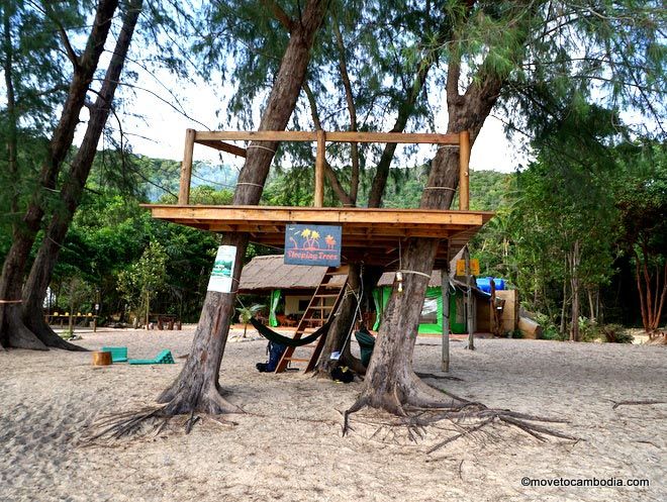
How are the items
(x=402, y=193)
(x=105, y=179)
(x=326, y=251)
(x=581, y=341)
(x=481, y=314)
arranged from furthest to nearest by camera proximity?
(x=481, y=314), (x=581, y=341), (x=105, y=179), (x=402, y=193), (x=326, y=251)

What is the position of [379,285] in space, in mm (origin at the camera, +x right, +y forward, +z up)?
(1307, 15656, -976)

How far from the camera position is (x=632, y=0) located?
163 inches

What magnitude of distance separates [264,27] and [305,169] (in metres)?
2.31

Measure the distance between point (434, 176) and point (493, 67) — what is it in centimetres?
152

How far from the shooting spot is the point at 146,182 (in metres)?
11.2

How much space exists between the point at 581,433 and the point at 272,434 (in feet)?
7.99

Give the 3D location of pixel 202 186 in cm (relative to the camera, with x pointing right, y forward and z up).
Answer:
(-649, 2731, 321)

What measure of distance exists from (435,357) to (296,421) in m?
5.46

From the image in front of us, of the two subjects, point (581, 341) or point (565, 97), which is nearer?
point (565, 97)

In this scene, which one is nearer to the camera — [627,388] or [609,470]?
[609,470]

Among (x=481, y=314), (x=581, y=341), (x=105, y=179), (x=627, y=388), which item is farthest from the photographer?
(x=481, y=314)

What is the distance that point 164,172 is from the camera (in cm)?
1077

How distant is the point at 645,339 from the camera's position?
18531mm

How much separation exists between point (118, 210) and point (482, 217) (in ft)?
28.0

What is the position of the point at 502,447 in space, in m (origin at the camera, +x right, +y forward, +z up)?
(1.26, 4.10, -1.47)

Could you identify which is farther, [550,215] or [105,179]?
[550,215]

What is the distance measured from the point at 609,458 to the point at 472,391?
2243 mm

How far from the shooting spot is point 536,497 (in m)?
3.24

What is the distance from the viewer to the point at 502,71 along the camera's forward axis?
164 inches

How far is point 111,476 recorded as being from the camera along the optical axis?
3.66m

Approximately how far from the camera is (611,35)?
428 centimetres

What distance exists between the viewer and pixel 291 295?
19.2 metres
